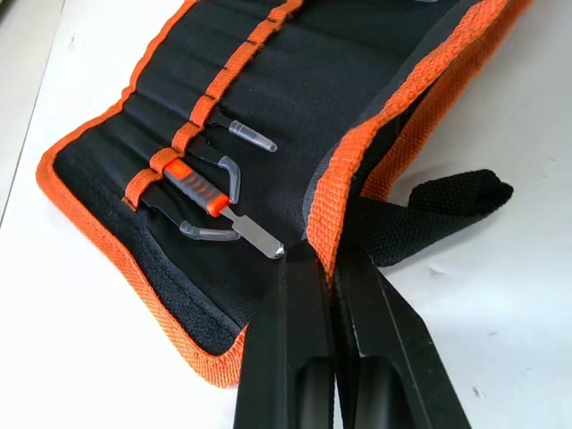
[request] From this vantage point, how far off is point (x=271, y=151)?
(A) 6.8 centimeters (B) 14.9 centimeters (C) 3.1 centimeters (D) 1.4 centimeters
[reply] (B) 14.9 centimeters
[request] Compare point (x=59, y=200) with point (x=414, y=244): which one is closer to the camera?
(A) point (x=414, y=244) (B) point (x=59, y=200)
[reply] (A) point (x=414, y=244)
[request] Between point (x=59, y=200) and point (x=384, y=56), what's the distance?
(A) 49.6 centimeters (B) 28.7 centimeters (C) 16.6 centimeters (D) 85.7 centimeters
[reply] (C) 16.6 centimeters
[request] Checking: how far is point (x=384, y=56) from my camera right now?
(A) 8.1 centimeters (B) 14.8 centimeters
[reply] (B) 14.8 centimeters
[request] what depth is point (x=509, y=101) at
(A) 12.1 centimeters (B) 6.2 centimeters
[reply] (A) 12.1 centimeters
[request] depth from camera for point (x=439, y=222)
(A) 4.2 centimeters (B) 6.7 centimeters (C) 10.8 centimeters
[reply] (C) 10.8 centimeters
[request] In this picture, how far from the camera is point (x=126, y=62)?
(A) 22.0 centimeters (B) 10.1 centimeters
[reply] (A) 22.0 centimeters
[request] Find the distance between point (x=126, y=62) and point (x=414, y=244).
(A) 48.7 centimeters (B) 13.4 centimeters (C) 31.7 centimeters (D) 20.6 centimeters
[reply] (D) 20.6 centimeters
